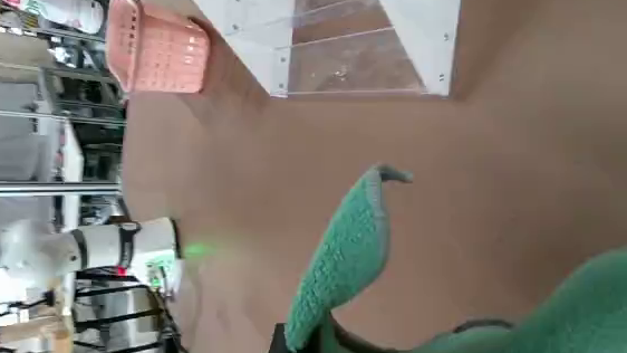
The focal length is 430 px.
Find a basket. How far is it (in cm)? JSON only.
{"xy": [156, 48], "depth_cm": 92.2}
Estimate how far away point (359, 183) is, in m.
0.165
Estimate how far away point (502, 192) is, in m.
0.446
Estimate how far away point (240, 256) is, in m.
0.906
